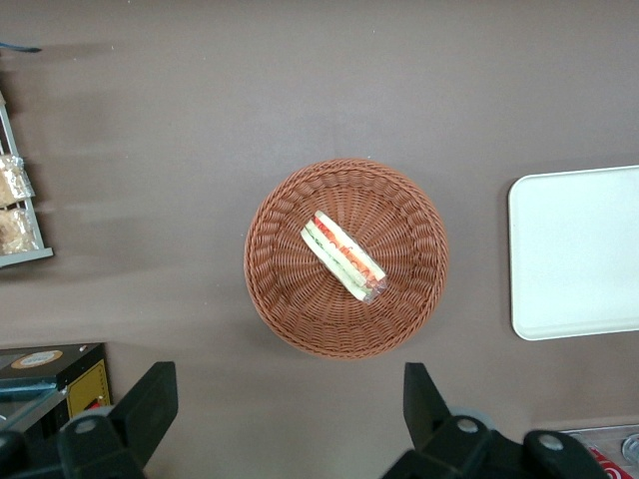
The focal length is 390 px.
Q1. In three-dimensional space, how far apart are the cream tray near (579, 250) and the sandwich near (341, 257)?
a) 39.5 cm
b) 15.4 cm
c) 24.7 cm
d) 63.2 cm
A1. a) 39.5 cm

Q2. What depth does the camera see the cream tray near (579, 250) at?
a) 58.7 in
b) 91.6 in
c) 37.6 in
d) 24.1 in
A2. d) 24.1 in

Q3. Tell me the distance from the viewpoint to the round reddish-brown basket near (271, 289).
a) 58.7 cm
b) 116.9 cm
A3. a) 58.7 cm

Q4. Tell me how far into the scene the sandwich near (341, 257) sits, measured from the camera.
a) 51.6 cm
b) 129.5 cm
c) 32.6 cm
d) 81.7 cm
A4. a) 51.6 cm

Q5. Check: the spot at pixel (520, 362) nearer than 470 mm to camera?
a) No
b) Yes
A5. a) No

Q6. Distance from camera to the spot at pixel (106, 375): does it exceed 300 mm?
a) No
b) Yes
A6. b) Yes

